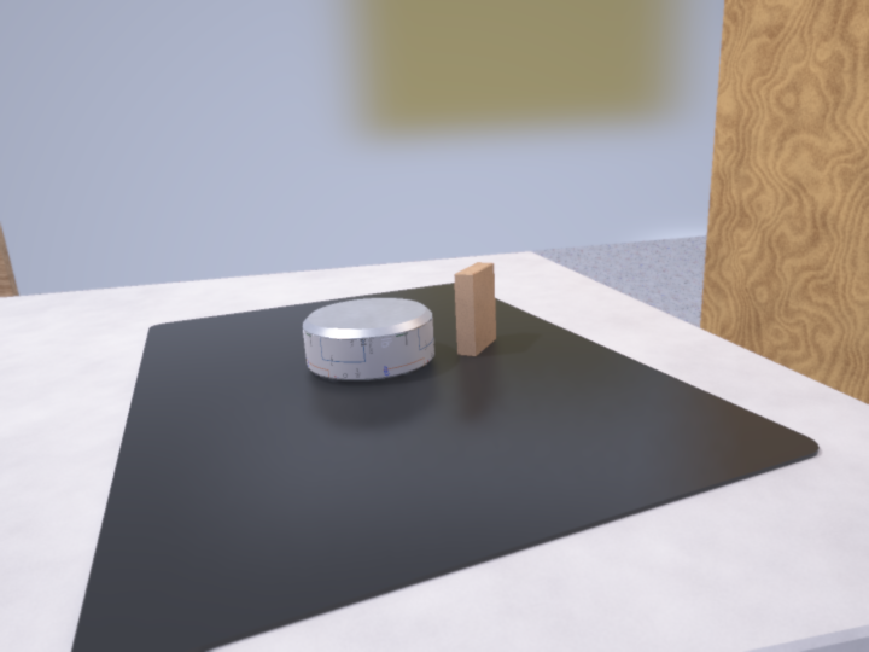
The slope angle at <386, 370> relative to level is 89 degrees.
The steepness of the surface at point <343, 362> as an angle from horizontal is 90 degrees.
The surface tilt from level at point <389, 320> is 1 degree.
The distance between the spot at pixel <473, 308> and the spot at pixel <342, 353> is 4 inches.
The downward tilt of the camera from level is 17 degrees.
